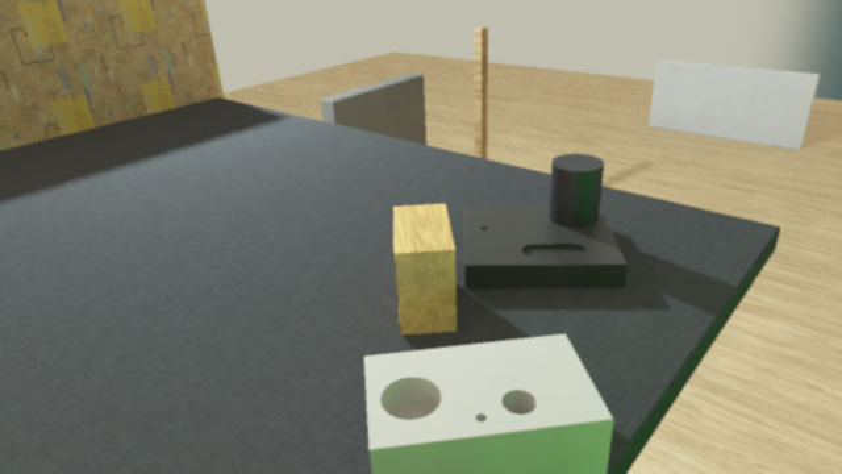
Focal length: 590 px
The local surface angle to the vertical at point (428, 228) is 90 deg.
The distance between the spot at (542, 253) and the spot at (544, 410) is 229 mm.
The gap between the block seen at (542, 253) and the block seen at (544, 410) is 127 mm.
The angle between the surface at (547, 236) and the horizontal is 0 deg.
